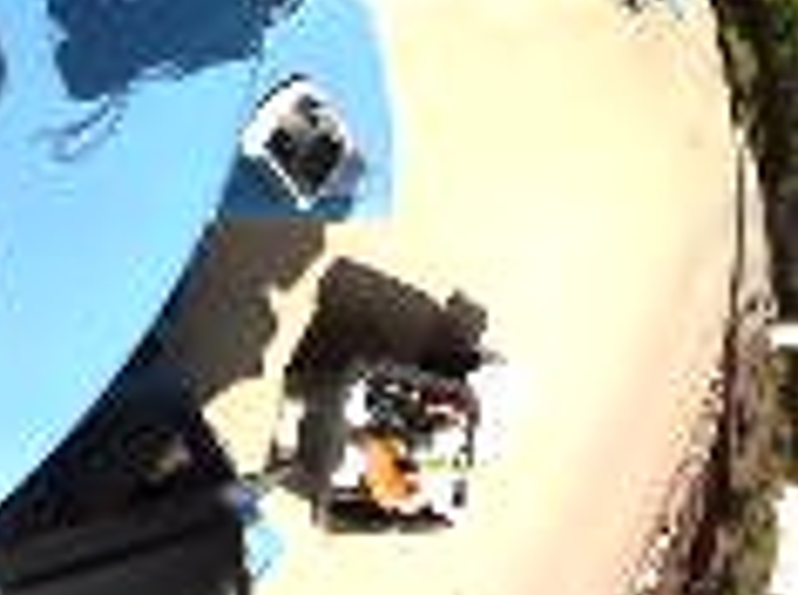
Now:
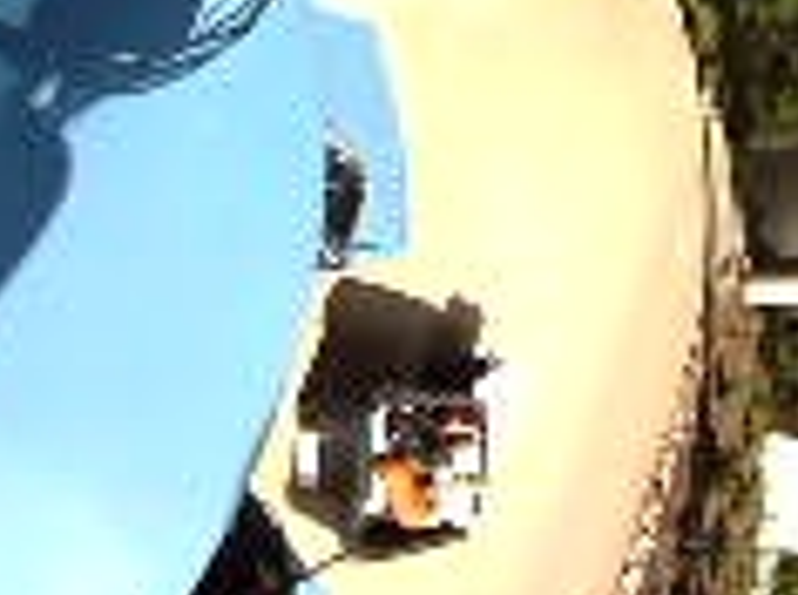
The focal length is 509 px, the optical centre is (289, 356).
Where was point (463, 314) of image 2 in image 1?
[465, 313]
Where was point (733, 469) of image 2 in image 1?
[746, 511]
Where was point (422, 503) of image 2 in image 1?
[402, 485]
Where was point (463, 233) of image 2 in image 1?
[463, 224]
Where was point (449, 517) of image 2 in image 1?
[429, 501]
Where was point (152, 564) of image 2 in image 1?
[42, 381]
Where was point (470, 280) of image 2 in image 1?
[470, 273]
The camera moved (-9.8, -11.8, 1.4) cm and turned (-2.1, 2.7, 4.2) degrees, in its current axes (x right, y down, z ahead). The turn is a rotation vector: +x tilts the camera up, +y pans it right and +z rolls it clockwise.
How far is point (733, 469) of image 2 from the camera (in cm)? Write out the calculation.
Match in image 1: (746, 511)
Lens distortion: too large to triangulate
Depth: about 475.3 cm
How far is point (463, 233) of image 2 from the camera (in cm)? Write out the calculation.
Match in image 1: (463, 224)
Lens distortion: too large to triangulate
Depth: about 187.8 cm
